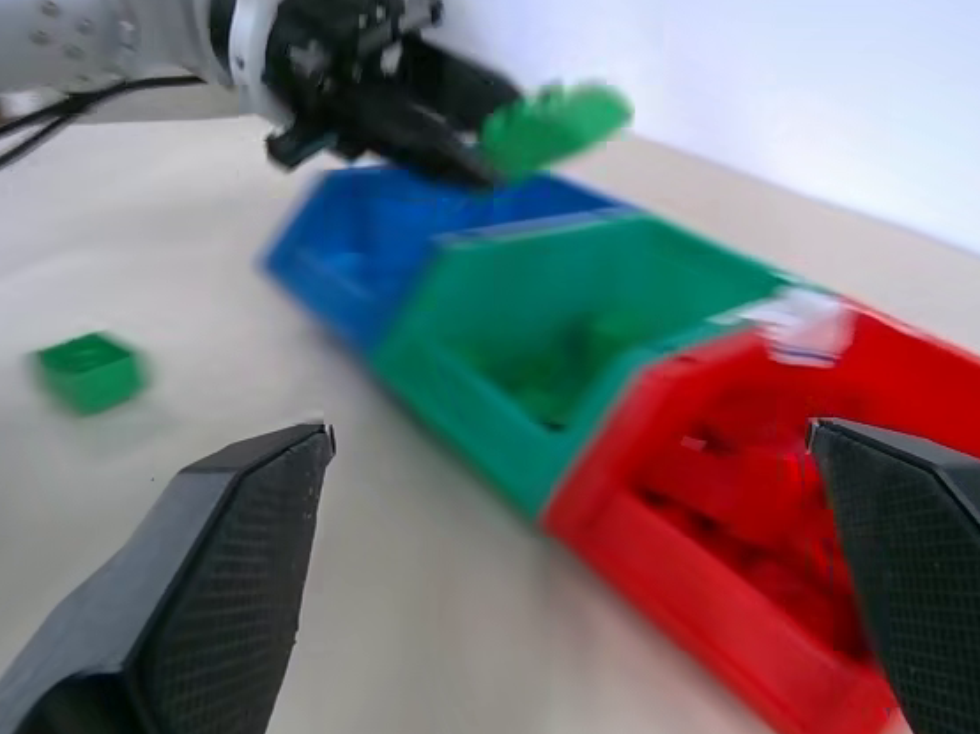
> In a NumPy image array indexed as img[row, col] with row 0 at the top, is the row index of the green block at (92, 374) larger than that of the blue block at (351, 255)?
yes
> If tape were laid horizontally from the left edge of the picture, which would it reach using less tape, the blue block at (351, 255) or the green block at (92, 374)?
the green block
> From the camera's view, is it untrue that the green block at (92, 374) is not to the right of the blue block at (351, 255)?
no
